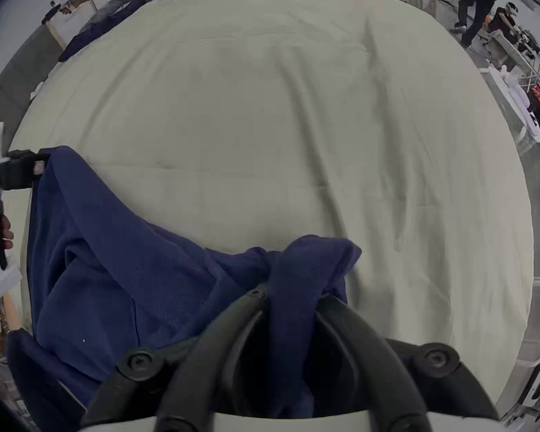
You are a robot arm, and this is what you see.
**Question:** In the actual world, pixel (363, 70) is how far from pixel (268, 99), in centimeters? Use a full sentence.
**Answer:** The estimated distance from pixel (268, 99) to pixel (363, 70) is 11.8 cm.

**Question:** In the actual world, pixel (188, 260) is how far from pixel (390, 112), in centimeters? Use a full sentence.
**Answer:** The estimated distance from pixel (390, 112) to pixel (188, 260) is 20.9 cm.

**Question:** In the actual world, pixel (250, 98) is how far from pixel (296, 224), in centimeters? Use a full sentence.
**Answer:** The estimated distance from pixel (296, 224) to pixel (250, 98) is 12.0 cm.

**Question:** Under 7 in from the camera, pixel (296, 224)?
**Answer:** yes

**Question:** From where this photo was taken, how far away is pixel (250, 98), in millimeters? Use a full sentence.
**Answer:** Relative to the camera, pixel (250, 98) sits at a depth of 155 mm.

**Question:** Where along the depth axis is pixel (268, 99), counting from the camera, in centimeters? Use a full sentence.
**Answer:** Along the camera's viewing axis, pixel (268, 99) is 15.3 cm out.

